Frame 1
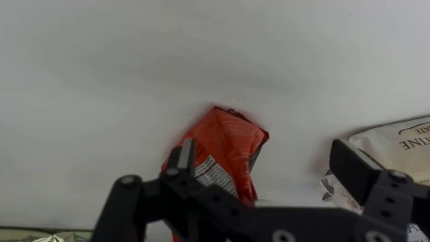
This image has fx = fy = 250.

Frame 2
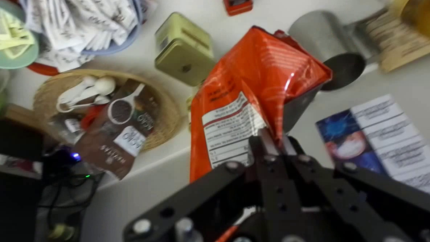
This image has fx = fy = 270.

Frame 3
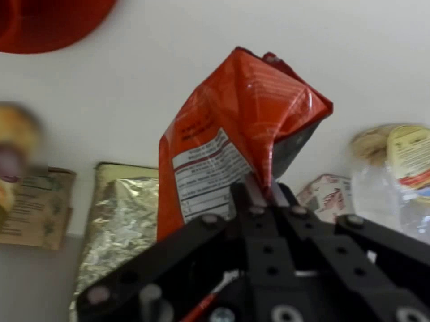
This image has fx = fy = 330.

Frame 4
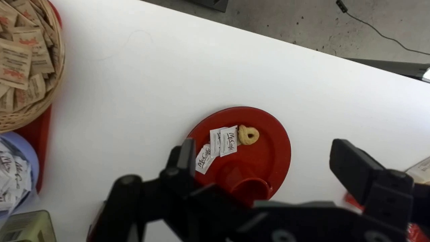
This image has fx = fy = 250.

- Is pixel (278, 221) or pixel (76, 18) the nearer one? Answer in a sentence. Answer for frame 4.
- The closer one is pixel (278, 221).
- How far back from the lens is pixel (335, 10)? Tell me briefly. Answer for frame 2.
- Roughly 504 mm.
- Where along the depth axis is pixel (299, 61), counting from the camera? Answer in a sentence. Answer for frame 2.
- That's 157 mm.
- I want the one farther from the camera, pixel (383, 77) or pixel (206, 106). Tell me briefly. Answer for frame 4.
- Pixel (383, 77).
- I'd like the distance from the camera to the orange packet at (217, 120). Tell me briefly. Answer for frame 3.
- 173 mm, roughly.
